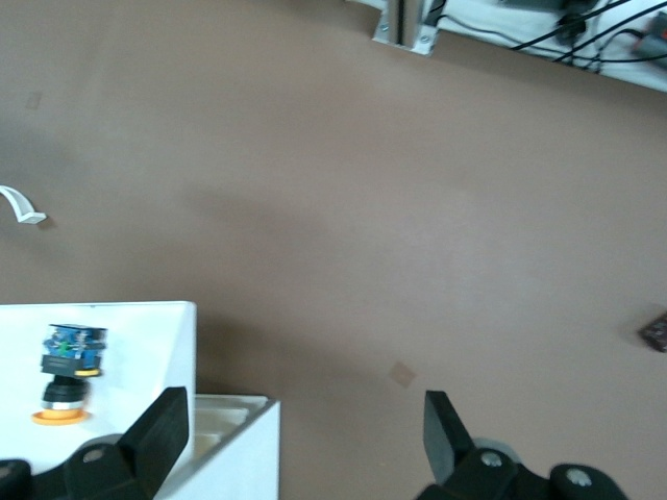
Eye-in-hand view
Query: From the fingertips, how far forward (along the gripper axis) is the button located at (68, 371)?
(a) 6.2 inches
(b) 3.5 inches
Result: (a)
Query: Which way is the button located at (68, 371), left or right of the gripper jaws?
(a) right
(b) left
Result: (b)
